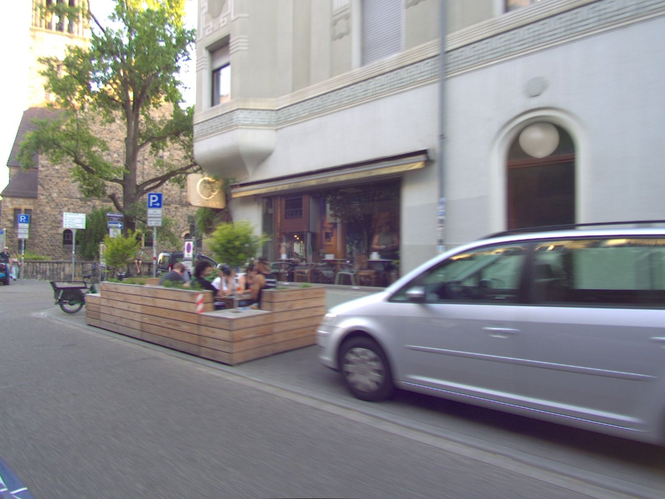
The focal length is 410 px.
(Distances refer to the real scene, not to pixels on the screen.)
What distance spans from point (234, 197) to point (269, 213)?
1249mm

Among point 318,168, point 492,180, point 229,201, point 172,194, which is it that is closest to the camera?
point 492,180

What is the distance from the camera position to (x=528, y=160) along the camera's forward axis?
7.22 metres

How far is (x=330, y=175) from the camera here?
362 inches

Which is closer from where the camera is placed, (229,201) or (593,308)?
(593,308)

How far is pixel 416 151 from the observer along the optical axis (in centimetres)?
821

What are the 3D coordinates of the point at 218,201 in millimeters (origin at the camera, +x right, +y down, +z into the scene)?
(-3234, -1329, 11655)

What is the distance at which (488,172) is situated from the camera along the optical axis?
24.1 ft

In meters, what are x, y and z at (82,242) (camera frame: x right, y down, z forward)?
(-22.01, -0.61, 35.50)

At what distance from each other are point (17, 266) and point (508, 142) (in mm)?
26840

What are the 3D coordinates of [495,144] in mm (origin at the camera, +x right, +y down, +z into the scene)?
(2813, -1777, 7326)

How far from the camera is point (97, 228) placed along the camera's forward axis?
3519 cm

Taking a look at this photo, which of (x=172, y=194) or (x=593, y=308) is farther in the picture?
(x=172, y=194)

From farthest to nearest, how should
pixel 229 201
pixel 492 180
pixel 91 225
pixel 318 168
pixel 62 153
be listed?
pixel 91 225
pixel 62 153
pixel 229 201
pixel 318 168
pixel 492 180

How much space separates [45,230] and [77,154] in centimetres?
1686

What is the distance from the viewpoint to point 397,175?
28.0 ft

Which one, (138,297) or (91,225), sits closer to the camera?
(138,297)

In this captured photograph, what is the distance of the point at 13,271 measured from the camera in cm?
2304

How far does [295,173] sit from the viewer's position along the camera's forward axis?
391 inches

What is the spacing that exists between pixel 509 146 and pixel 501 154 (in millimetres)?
257

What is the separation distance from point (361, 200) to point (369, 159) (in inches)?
288

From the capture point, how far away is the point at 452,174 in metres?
7.76

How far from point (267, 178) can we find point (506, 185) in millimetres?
5721
